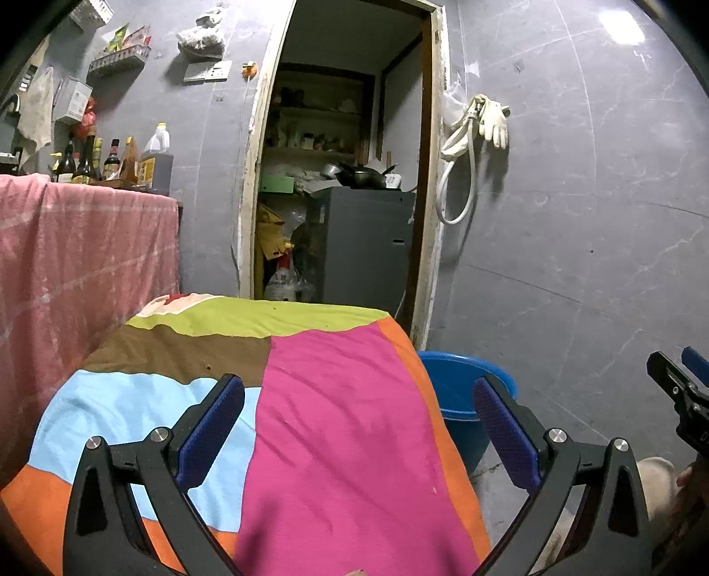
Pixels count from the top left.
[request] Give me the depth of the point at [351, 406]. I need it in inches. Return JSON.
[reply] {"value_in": 10.2}
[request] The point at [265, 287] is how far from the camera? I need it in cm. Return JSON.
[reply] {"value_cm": 182.2}
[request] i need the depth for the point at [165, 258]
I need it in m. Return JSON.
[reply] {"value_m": 0.598}
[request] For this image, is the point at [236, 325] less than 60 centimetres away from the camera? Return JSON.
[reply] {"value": true}
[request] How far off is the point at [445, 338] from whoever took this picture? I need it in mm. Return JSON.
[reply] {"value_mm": 1173}
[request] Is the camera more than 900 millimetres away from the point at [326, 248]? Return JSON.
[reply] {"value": true}
